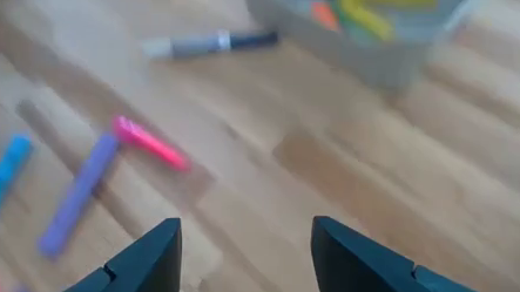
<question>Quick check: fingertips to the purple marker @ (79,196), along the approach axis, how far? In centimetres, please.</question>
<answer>22.1 centimetres</answer>
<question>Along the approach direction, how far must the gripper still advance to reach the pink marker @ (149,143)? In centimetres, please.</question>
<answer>23.6 centimetres</answer>
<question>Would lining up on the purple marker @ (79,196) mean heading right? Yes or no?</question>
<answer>no</answer>
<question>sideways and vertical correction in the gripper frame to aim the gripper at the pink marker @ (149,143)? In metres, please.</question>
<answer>0.071 metres left, 0.046 metres down</answer>
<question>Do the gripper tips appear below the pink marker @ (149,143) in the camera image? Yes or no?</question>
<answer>yes</answer>
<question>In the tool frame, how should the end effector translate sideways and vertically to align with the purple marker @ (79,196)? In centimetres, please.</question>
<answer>13.6 centimetres left, 9.2 centimetres down</answer>
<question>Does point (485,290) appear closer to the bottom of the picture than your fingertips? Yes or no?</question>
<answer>yes</answer>
